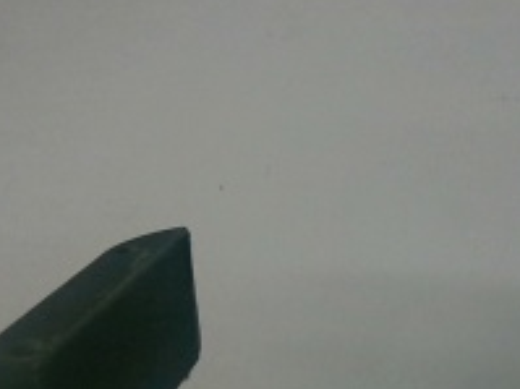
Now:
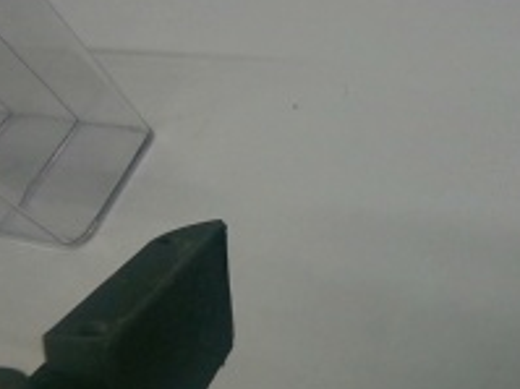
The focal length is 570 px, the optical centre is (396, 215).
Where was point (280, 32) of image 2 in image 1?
[209, 117]
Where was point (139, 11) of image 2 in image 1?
[74, 100]
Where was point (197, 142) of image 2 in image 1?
[130, 226]
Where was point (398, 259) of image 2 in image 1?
[319, 329]
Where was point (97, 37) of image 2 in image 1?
[32, 127]
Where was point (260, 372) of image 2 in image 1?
out of view
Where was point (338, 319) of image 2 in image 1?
out of view
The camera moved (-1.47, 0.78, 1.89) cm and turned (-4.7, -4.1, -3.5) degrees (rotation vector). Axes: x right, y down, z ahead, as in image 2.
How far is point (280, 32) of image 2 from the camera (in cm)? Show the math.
Same point in image 1: (209, 117)
Lens distortion: small
Corrected for the turn = (209, 117) rotated by (4.7, 4.1, 3.5) degrees = (258, 61)
Disparity in y = 61 - 32 = 29 px
Pixels from centre = 61 - 215 = -154 px
Depth = (focal length * move down - pixels from centre * move ahead) / disparity = (570 * 0.78 - (-154) * 1.89) / 29 = (444.6 - (-291.06)) / 29 = 735.66 / 29 = 25.4 cm
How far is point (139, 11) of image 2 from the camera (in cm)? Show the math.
Same point in image 1: (74, 100)
Lens distortion: small
Corrected for the turn = (74, 100) rotated by (4.7, 4.1, 3.5) degrees = (128, 37)
Disparity in y = 37 - 11 = 26 px
Pixels from centre = 37 - 215 = -178 px
Depth = (focal length * move down - pixels from centre * move ahead) / disparity = (570 * 0.78 - (-178) * 1.89) / 26 = (444.6 - (-336.42)) / 26 = 781.02 / 26 = 30.0 cm
